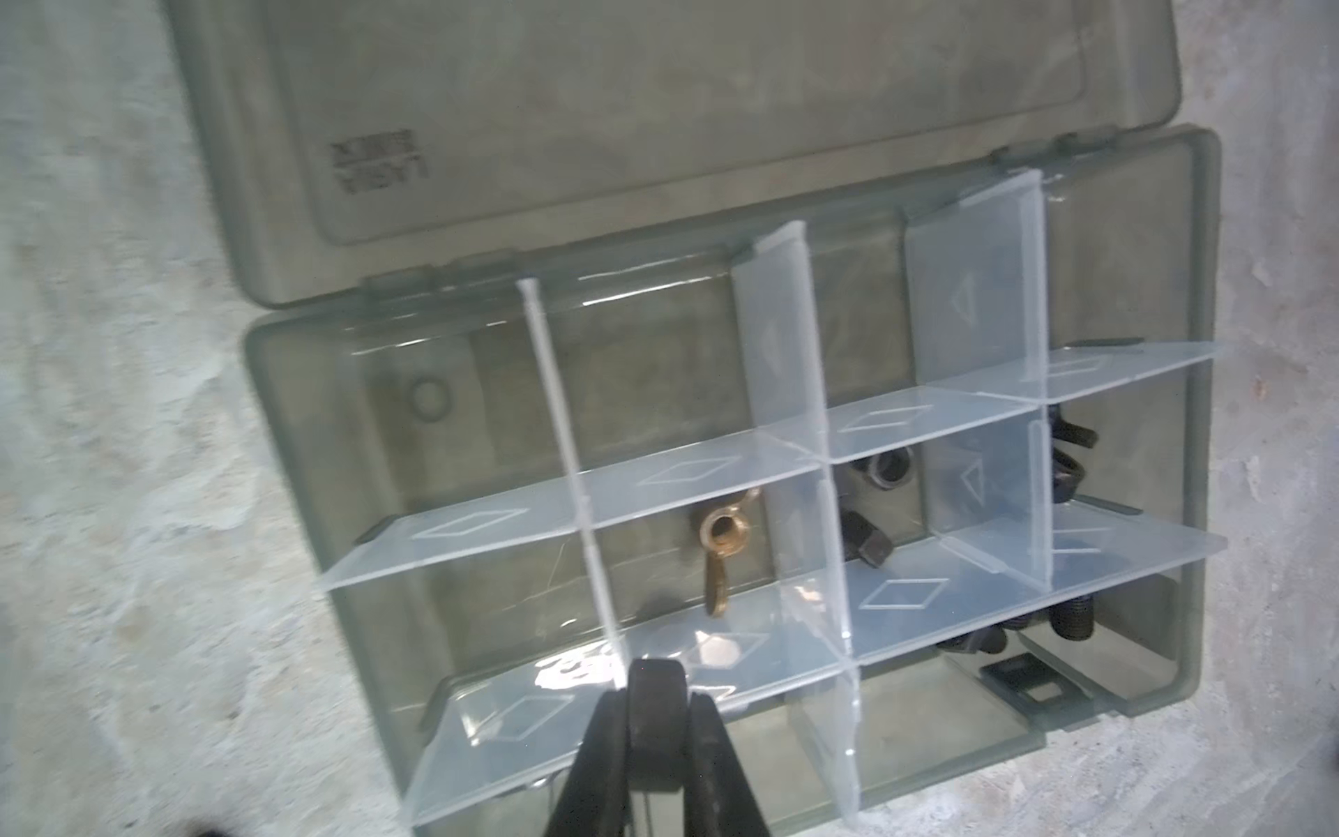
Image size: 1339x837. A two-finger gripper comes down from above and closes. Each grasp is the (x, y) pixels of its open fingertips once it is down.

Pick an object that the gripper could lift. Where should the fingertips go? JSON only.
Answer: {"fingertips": [[566, 587], [632, 569]]}

